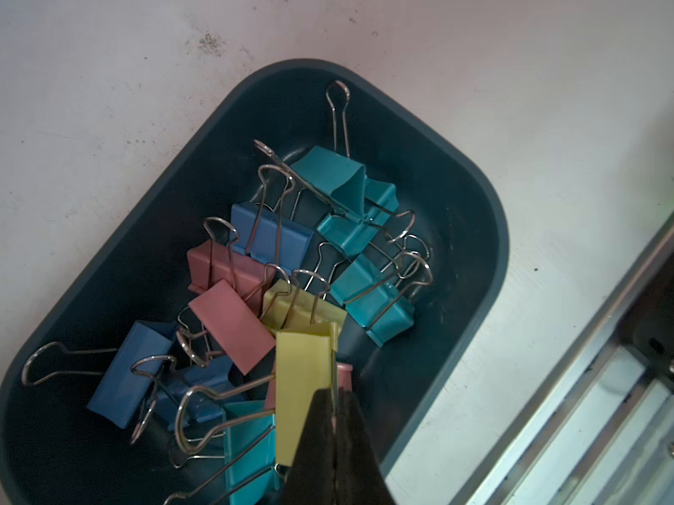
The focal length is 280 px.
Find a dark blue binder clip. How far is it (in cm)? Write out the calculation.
Location: (277, 239)
Edges: (242, 203), (313, 231)
Size in the image = sqrt((313 - 242)^2 + (231 - 203)^2) = 76 px
Real size: about 5.0 cm
Distance from the camera = focal length * real size / size in the image = 280 * 5.0 / 76 = 18.4 cm
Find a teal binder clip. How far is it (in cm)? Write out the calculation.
Location: (373, 300)
Edges: (354, 319), (421, 257)
Size in the image = sqrt((421 - 354)^2 + (319 - 257)^2) = 91 px
Real size: about 6.0 cm
Distance from the camera = focal length * real size / size in the image = 280 * 6.0 / 91 = 18.5 cm
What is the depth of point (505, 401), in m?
0.189
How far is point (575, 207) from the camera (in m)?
0.203
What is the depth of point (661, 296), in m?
0.186
